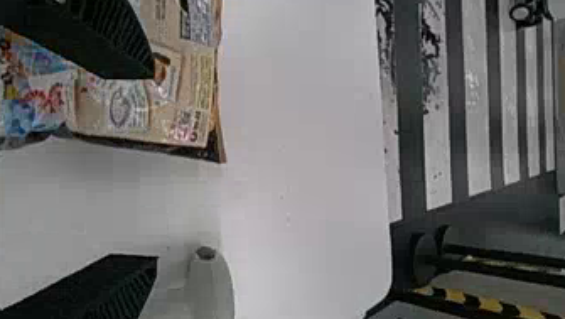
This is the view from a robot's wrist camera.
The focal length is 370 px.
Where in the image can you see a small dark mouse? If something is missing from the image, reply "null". null
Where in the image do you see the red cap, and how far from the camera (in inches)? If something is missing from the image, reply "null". null
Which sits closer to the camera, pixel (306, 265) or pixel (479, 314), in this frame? pixel (306, 265)
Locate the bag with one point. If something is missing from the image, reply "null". (184, 91)
